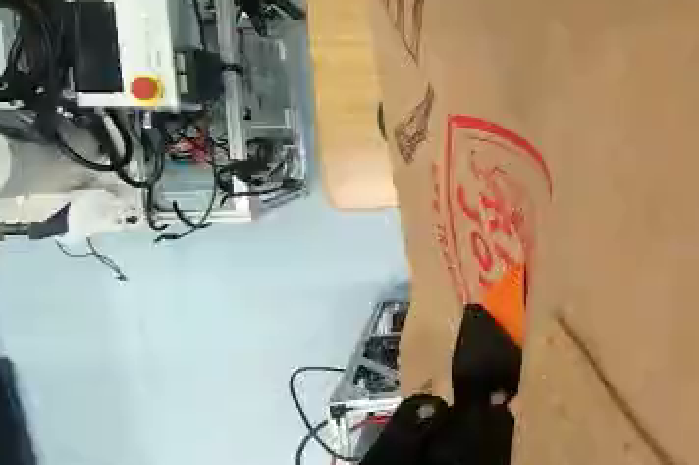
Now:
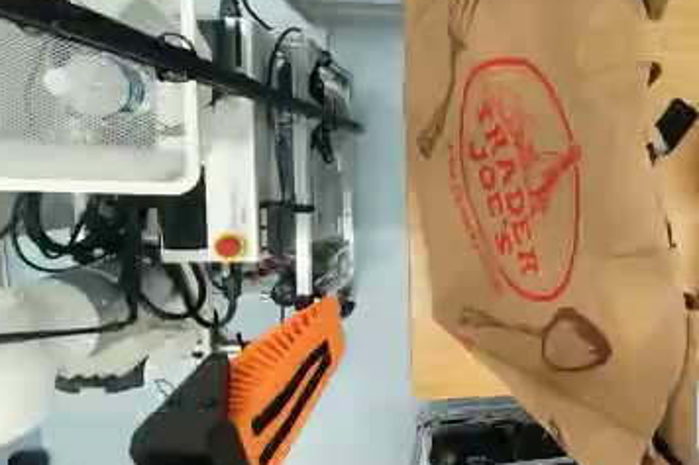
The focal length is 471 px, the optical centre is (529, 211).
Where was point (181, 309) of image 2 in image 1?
[105, 161]
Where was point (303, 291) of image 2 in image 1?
[237, 156]
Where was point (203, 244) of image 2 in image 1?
[118, 87]
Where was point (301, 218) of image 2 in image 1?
[229, 78]
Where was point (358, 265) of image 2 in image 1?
[312, 166]
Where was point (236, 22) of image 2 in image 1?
out of view
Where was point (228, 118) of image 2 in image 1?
out of view
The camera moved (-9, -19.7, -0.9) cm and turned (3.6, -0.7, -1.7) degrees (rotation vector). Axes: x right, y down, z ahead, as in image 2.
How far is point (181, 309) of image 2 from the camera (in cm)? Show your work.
In image 1: (105, 161)
Lens distortion: small
Without the rotation = (105, 161) rotated by (-3.6, 0.7, 1.7) degrees = (119, 179)
Shift in y = 179 - 309 = -130 px
Pixels from centre = 179 - 211 = -32 px
Depth = (focal length * move down - pixels from centre * move ahead) / shift = (471 * (-19.7) - (-32) * (-0.9)) / (-130) = (-9278.7 - 28.8) / (-130) = -9307.5 / (-130) = 71.6 cm
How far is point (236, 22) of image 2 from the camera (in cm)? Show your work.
In image 1: out of view, so can't triangulate
Depth ~ 64.7 cm
